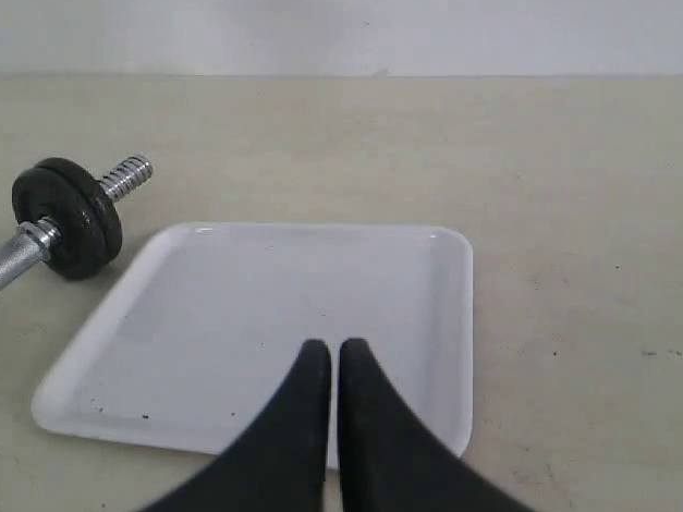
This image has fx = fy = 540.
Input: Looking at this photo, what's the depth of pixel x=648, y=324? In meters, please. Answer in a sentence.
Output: The z-distance from the camera to pixel x=648, y=324 is 0.323 m.
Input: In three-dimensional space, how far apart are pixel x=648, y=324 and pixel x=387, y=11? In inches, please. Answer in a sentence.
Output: The distance of pixel x=648, y=324 from pixel x=387, y=11 is about 17.9 in.
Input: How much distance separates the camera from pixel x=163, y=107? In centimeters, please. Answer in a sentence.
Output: The camera sees pixel x=163, y=107 at a depth of 70.0 cm.
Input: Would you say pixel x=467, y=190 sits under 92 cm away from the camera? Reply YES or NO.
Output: YES.
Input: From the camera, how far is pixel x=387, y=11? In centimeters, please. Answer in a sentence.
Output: In camera coordinates, pixel x=387, y=11 has a depth of 61.4 cm.
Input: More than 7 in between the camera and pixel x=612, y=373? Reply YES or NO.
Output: YES.
